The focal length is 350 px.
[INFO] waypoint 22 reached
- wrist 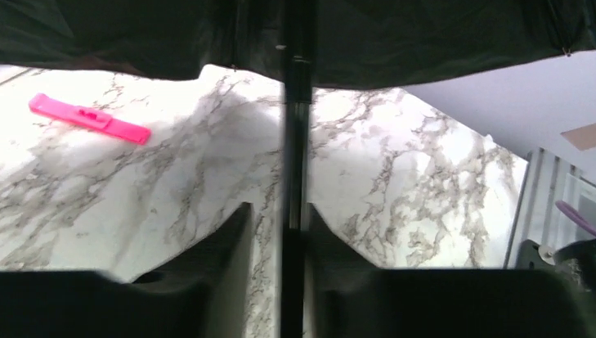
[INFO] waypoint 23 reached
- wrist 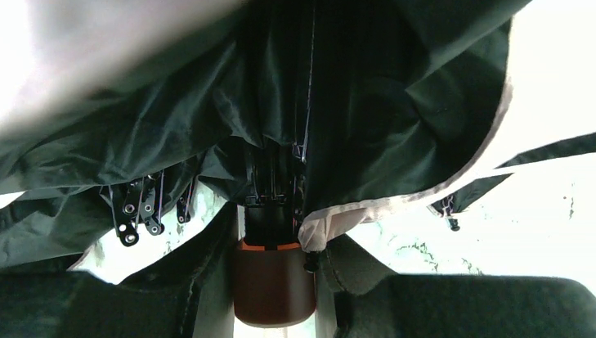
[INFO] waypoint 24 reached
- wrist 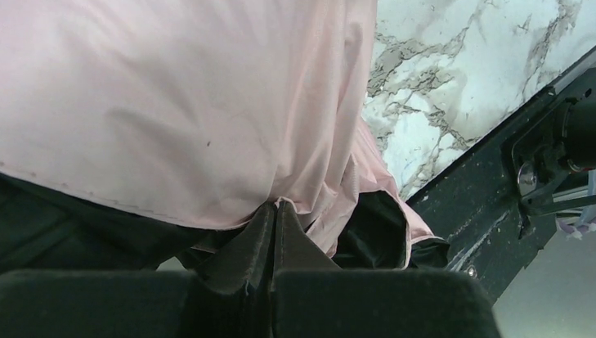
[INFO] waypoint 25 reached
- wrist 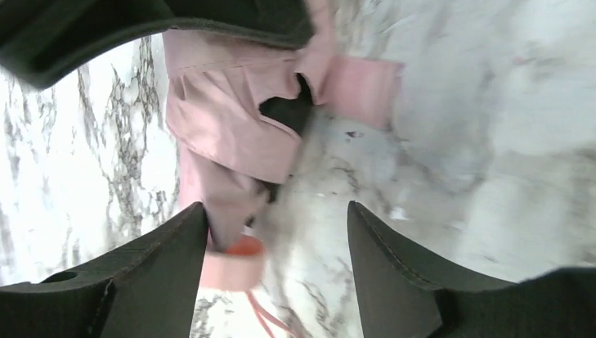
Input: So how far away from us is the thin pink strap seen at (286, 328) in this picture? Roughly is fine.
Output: around 0.23 meters
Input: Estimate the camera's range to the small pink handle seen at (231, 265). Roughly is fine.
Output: around 0.17 meters
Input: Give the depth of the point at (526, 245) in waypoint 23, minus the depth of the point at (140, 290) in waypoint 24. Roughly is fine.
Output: 0.11 meters
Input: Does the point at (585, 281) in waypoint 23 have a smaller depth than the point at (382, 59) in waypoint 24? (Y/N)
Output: Y
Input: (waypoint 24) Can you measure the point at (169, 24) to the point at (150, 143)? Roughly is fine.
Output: around 0.03 meters
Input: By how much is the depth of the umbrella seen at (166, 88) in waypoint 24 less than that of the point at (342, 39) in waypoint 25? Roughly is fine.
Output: 0.09 meters
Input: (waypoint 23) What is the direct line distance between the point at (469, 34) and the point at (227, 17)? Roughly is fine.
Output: around 0.06 meters
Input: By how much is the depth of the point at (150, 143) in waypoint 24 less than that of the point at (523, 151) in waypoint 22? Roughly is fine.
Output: 0.58 meters
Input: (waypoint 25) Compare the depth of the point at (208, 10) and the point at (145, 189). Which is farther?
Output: the point at (145, 189)
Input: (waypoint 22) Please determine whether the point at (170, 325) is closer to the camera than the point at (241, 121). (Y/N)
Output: Y
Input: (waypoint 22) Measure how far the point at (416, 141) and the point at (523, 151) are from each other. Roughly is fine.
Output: around 0.23 meters
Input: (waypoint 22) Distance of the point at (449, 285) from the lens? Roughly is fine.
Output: around 0.03 meters
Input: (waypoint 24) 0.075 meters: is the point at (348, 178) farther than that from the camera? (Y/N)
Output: Y
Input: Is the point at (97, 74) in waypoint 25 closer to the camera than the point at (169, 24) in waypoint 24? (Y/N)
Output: N
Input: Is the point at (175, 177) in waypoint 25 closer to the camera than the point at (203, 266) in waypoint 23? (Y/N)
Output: N
